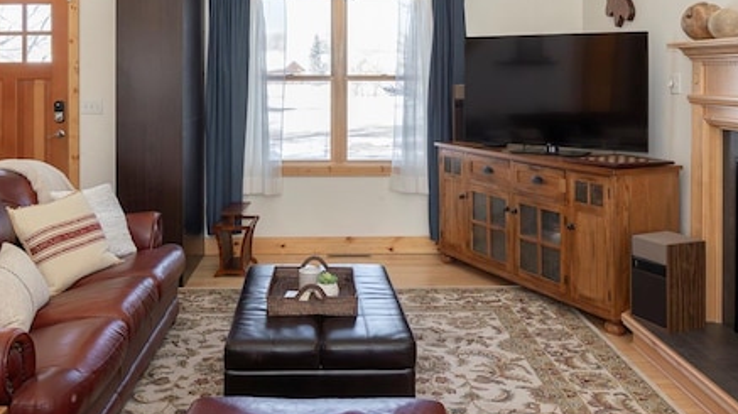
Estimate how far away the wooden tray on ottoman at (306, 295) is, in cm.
273.2
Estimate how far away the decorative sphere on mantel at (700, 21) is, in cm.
320.5
